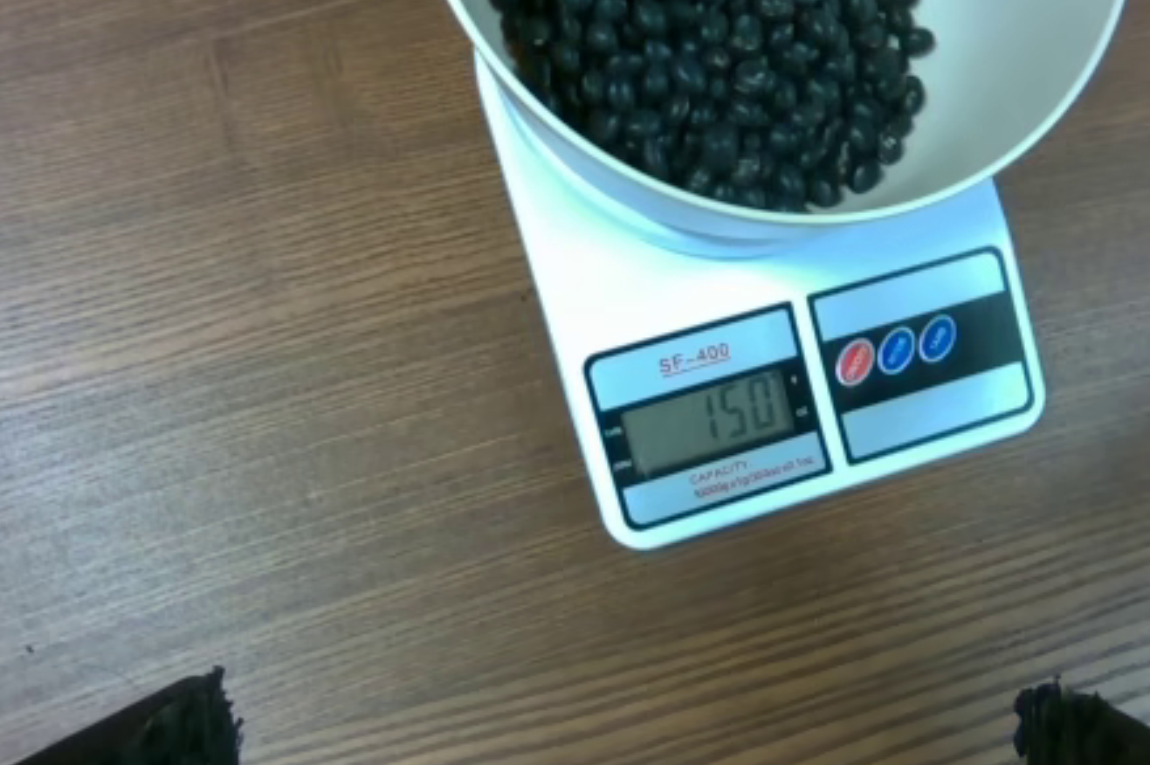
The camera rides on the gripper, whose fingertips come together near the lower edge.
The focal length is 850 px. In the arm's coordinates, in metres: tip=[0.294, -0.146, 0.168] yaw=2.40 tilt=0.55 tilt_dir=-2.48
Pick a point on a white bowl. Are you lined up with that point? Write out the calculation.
White bowl: pixel (1041, 113)
Going straight down, the gripper lands at: (585, 579)
Offset right in the image ≈ 0.097 m
Offset up in the image ≈ 0.115 m
Image right, in the arm's axes = (cos(yaw), sin(yaw)) = (cos(2.40), sin(2.40)) = (-0.737, 0.675)
Image up, in the arm's axes = (-sin(yaw), cos(yaw)) = (-0.675, -0.737)
Move = offset right × image right + offset up × image up = 0.097 × (-0.737, 0.675) + 0.115 × (-0.675, -0.737) = (-0.149, -0.019) m
New position = tip + move = (0.294, -0.146) + (-0.149, -0.019) = (0.145, -0.165) m
Length of the move = √((-0.149)² + (-0.019)²) = 0.150 m
Lined up (within 0.02 m)? 0.150 ≥ 0.02, so no
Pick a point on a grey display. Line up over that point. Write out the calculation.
Grey display: pixel (713, 428)
Going straight down, the gripper lands at: (585, 579)
Offset right in the image ≈ 0.037 m
Offset up in the image ≈ 0.048 m
Image right, in the arm's axes = (cos(yaw), sin(yaw)) = (cos(2.40), sin(2.40)) = (-0.737, 0.675)
Image up, in the arm's axes = (-sin(yaw), cos(yaw)) = (-0.675, -0.737)
Move = offset right × image right + offset up × image up = 0.037 × (-0.737, 0.675) + 0.048 × (-0.675, -0.737) = (-0.060, -0.010) m
New position = tip + move = (0.294, -0.146) + (-0.060, -0.010) = (0.234, -0.156) m
Length of the move = √((-0.060)² + (-0.010)²) = 0.061 m
Lined up before moving (within 0.02 m)? 0.061 ≥ 0.02, so no
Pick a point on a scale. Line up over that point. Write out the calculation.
Scale: pixel (818, 399)
Going straight down, the gripper lands at: (585, 579)
Offset right in the image ≈ 0.070 m
Offset up in the image ≈ 0.058 m
Image right, in the arm's axes = (cos(yaw), sin(yaw)) = (cos(2.40), sin(2.40)) = (-0.737, 0.675)
Image up, in the arm's axes = (-sin(yaw), cos(yaw)) = (-0.675, -0.737)
Move = offset right × image right + offset up × image up = 0.070 × (-0.737, 0.675) + 0.058 × (-0.675, -0.737) = (-0.091, 0.005) m
New position = tip + move = (0.294, -0.146) + (-0.091, 0.005) = (0.203, -0.141) m
Length of the move = √((-0.091)² + 0.005²) = 0.091 m
Lined up before moving (within 0.02 m)? 0.091 ≥ 0.02, so no
